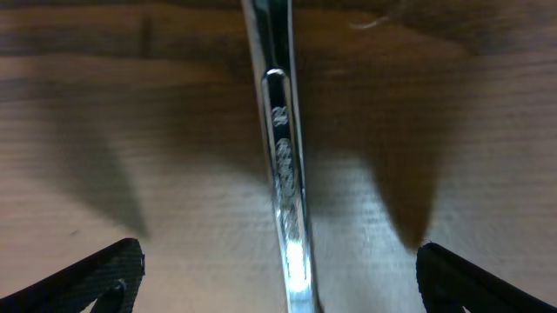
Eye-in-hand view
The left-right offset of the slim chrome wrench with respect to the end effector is 0.2 centimeters left.
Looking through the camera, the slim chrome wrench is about 6.8 centimeters away.
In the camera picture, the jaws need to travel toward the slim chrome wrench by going up.
